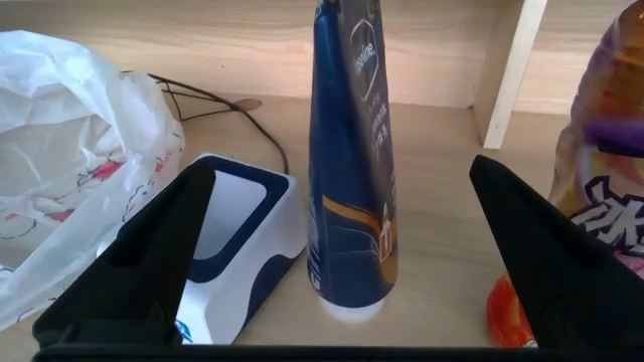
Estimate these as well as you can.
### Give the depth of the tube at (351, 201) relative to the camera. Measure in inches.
~5.3 in

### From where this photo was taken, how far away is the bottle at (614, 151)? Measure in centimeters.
~10.9 cm

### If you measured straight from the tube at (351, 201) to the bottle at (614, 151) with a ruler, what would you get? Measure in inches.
~3.6 in

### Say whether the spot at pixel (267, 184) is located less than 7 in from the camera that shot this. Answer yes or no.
No

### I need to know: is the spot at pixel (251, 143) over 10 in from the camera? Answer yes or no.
Yes

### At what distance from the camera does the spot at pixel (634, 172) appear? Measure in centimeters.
~10.5 cm

